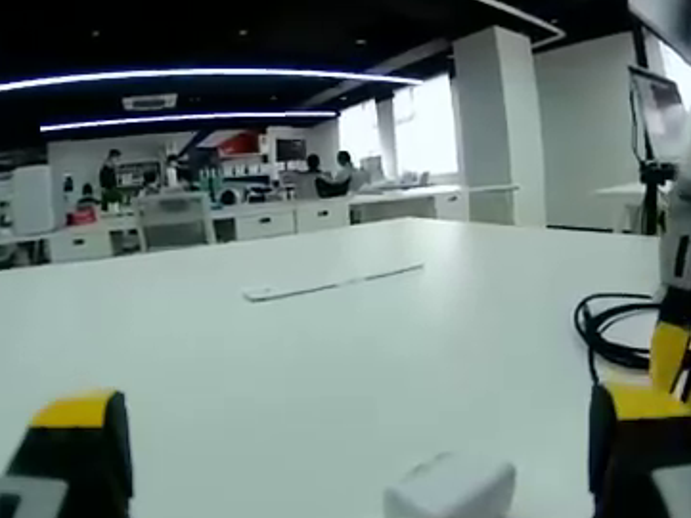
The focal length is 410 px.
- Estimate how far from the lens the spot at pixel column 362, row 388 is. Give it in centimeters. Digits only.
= 29.9
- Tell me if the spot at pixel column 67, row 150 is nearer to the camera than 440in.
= yes
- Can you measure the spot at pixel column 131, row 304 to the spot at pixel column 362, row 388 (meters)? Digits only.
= 0.405
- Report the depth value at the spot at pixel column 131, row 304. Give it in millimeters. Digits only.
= 535
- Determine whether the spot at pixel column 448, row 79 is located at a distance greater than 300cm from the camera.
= yes
